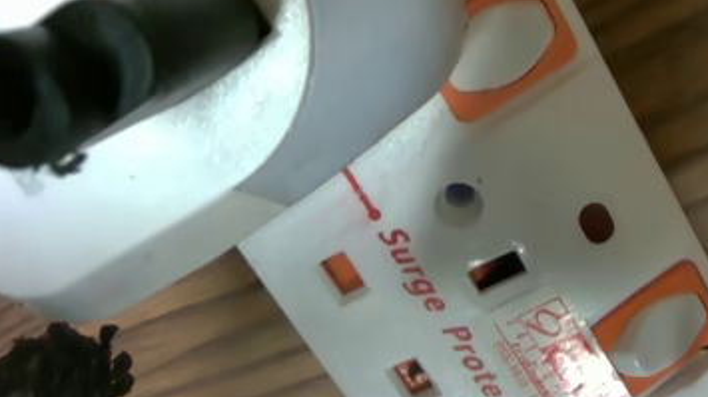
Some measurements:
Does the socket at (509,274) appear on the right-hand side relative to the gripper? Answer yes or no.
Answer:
yes
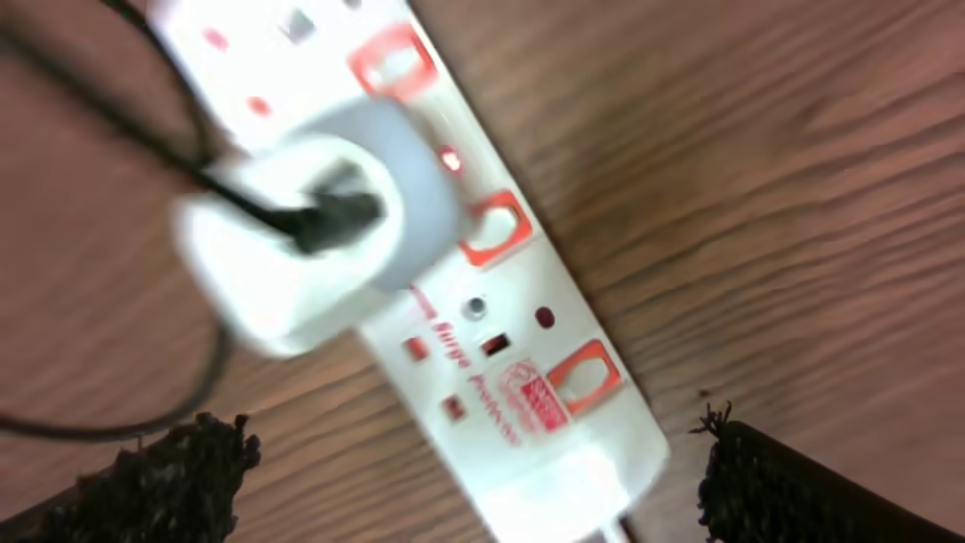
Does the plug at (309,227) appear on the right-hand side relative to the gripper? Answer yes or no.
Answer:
no
